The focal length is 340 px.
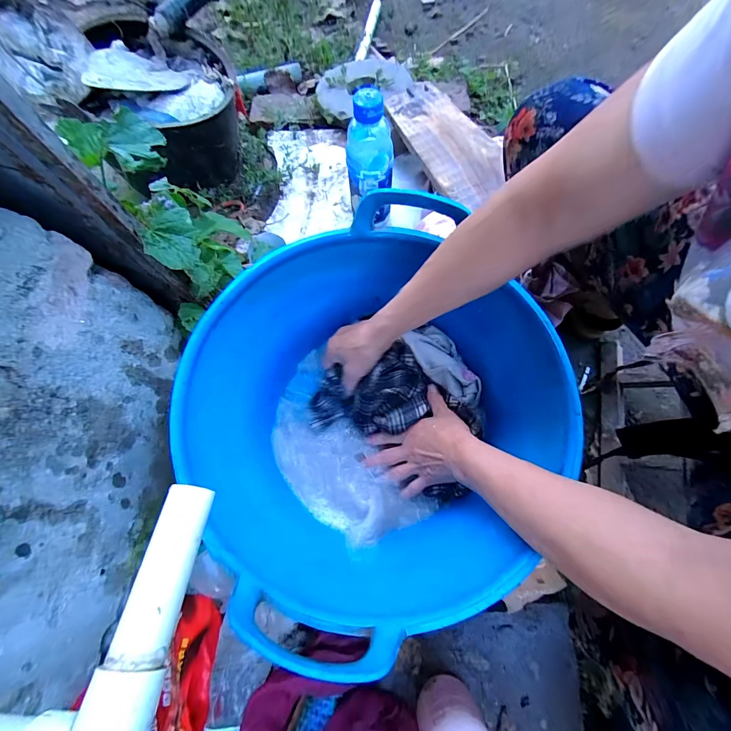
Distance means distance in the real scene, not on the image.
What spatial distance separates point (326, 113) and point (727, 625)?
0.88 meters

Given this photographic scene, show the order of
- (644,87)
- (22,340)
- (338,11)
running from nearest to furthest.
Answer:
(644,87)
(22,340)
(338,11)

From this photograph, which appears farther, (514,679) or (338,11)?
(338,11)

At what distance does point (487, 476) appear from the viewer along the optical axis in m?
0.30

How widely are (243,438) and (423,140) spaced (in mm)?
582

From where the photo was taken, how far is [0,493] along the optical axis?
251mm

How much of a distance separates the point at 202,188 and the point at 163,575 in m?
0.67

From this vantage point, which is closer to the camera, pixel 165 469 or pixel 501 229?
pixel 501 229

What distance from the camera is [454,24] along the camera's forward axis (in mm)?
929

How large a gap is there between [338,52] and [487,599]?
3.913ft

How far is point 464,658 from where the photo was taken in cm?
41.6

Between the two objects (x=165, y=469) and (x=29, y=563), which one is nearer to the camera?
(x=29, y=563)

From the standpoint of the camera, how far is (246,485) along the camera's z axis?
0.39 metres

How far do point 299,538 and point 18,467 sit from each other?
25.4 centimetres

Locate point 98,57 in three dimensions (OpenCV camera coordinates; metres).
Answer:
(-0.437, -0.503, 0.550)

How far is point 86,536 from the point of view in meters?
0.32

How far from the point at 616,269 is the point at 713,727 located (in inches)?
14.30

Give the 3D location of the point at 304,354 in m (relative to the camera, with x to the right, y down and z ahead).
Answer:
(-0.093, -0.016, 0.515)

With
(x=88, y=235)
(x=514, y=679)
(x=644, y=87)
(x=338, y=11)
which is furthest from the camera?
(x=338, y=11)

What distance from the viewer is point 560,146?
237 mm

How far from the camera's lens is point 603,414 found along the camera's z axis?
571mm

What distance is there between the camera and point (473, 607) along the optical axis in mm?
275

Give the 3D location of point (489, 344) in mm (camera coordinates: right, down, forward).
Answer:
(161, -27, 437)
